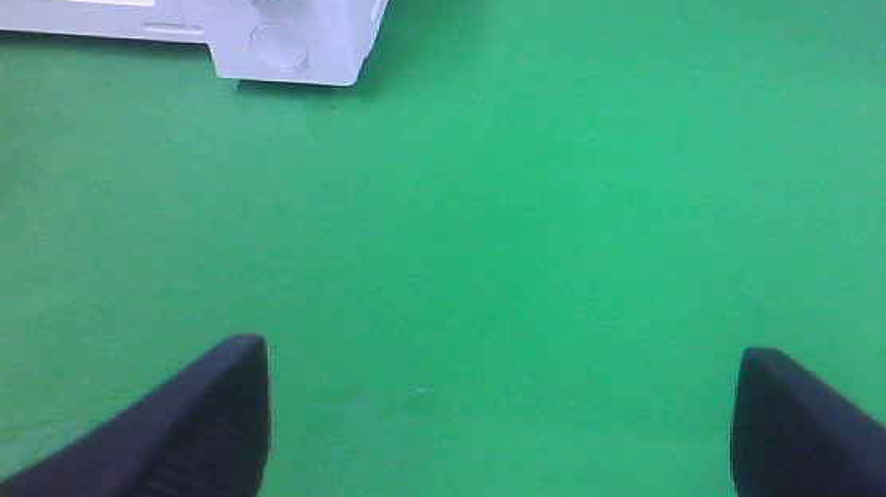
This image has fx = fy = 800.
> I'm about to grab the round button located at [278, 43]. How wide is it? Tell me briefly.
I'd say 3.4 centimeters.
